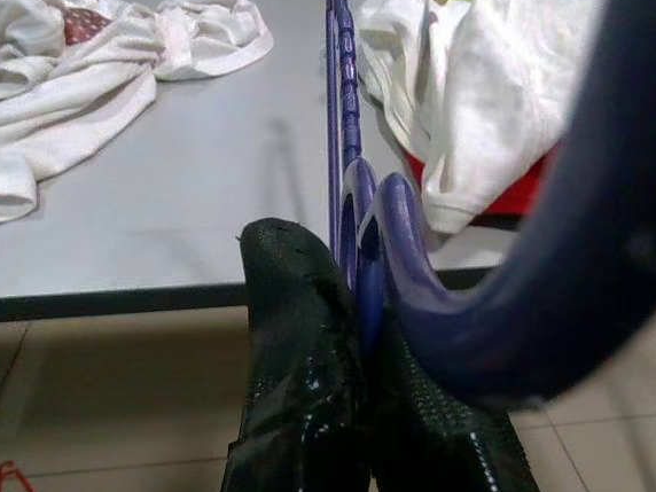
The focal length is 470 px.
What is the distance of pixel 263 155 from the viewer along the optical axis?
308 mm

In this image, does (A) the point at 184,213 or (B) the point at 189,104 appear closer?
(A) the point at 184,213

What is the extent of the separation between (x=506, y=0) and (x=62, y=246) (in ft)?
1.03

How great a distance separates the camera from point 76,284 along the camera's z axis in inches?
8.28

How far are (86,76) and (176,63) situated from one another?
88 millimetres

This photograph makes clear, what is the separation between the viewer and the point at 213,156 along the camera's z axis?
30.4 cm

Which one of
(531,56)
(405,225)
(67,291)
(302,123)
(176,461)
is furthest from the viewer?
(176,461)

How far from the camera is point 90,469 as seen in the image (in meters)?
0.83

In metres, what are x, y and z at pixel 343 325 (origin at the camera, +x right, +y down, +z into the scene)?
(0.002, 0.011, 0.065)

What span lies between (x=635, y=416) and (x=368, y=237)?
1155mm

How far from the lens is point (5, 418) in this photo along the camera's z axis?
880 mm

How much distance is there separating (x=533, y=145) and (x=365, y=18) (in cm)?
23.6

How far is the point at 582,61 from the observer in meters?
0.26

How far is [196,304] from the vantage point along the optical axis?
0.22 m

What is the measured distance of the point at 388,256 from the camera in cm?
6.6

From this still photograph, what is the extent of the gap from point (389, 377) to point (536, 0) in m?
0.32

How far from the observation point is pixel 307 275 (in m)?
0.07

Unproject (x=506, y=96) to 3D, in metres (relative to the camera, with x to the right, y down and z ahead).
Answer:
(0.092, -0.077, 0.238)

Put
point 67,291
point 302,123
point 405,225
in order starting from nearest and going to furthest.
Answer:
point 405,225 → point 67,291 → point 302,123

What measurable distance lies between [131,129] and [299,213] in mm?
154

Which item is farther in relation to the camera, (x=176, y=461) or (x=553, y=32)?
(x=176, y=461)

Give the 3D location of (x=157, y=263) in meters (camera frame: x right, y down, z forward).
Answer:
(-0.084, 0.008, 0.225)

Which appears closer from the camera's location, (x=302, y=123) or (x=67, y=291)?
(x=67, y=291)
